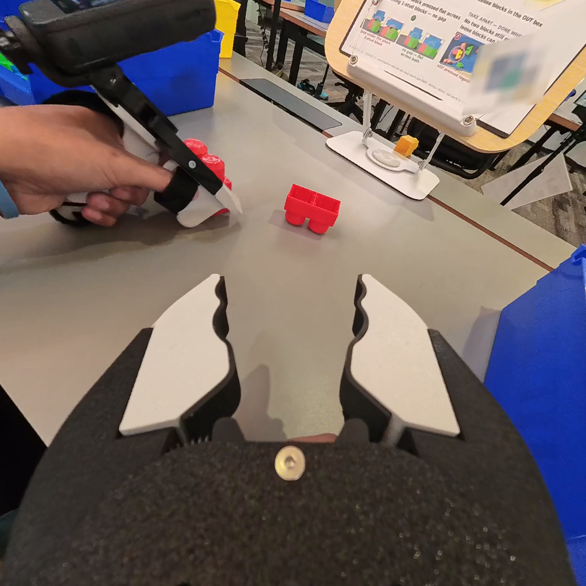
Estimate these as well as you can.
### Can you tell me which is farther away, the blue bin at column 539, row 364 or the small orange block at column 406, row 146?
small orange block

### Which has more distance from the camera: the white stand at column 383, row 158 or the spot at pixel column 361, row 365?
white stand at column 383, row 158

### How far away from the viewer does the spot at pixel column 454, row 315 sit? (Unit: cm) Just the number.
29.5

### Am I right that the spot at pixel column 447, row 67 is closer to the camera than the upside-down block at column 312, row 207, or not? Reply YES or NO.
NO

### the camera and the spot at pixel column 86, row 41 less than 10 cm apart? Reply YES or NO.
NO

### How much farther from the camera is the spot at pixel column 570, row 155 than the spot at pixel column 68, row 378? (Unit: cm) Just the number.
431.6

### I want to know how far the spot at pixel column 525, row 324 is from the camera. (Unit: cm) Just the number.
24.8

